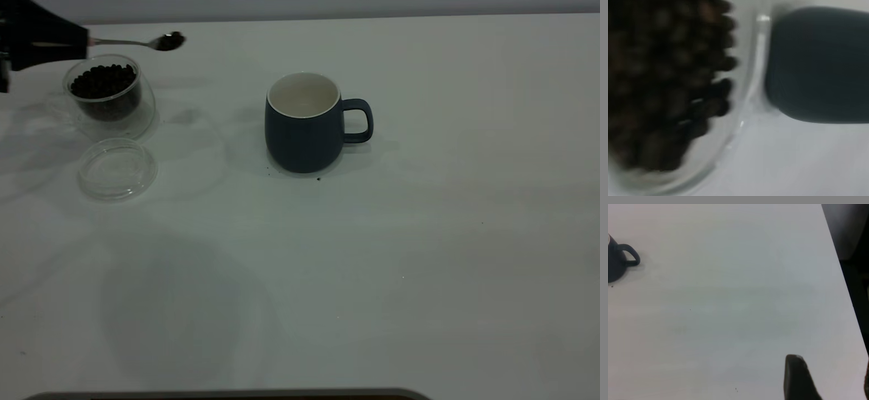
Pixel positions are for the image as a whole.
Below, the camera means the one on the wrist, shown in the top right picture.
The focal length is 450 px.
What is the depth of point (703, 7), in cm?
14.1
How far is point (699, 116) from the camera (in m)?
0.14
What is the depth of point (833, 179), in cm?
56.8
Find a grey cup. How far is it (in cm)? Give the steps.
Position in the image: (827, 65)
Endpoints: (822, 122), (827, 7)
Size in the image = sqrt((827 - 822)^2 + (122 - 7)^2) = 115 px
Physical size ≈ 9.0 cm
Depth = focal length * physical size / size in the image = 450 * 9.0 / 115 = 35.2 cm
